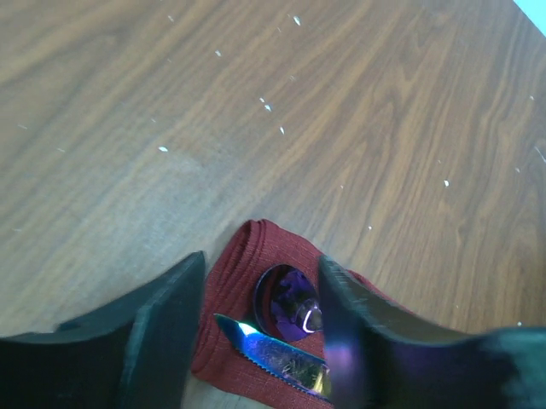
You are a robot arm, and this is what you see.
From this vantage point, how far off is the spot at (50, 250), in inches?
The spot at (50, 250) sits about 6.5 in away.
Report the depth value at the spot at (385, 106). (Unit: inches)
11.6 in, roughly.
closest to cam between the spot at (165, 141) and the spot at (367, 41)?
the spot at (165, 141)
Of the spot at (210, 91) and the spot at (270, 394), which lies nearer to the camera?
The spot at (270, 394) sits closer.
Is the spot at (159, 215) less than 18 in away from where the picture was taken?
yep
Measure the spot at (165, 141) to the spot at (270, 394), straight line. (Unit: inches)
My estimate is 6.2 in.
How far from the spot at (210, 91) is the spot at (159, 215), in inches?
Around 3.7 in, point to point.
